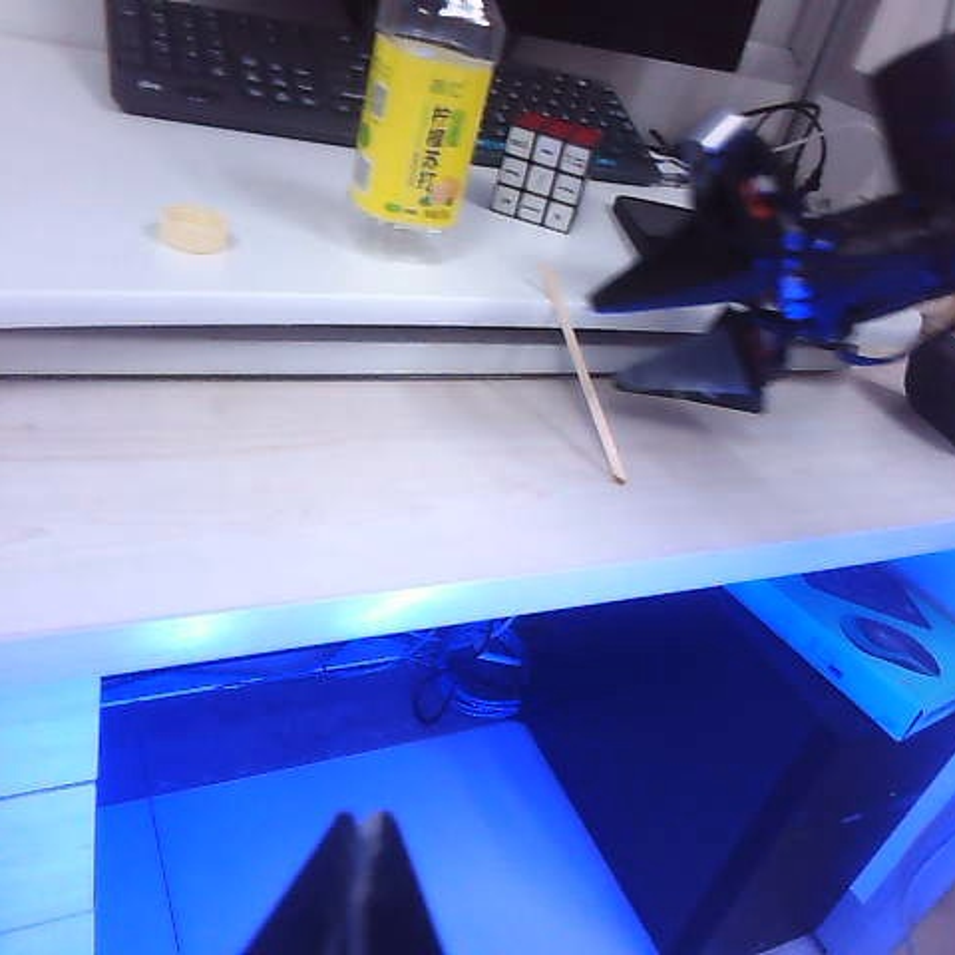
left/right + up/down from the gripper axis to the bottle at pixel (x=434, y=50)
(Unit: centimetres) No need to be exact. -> 1 cm to the left / 5 cm up.
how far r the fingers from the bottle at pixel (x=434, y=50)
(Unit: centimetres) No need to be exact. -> 44 cm.
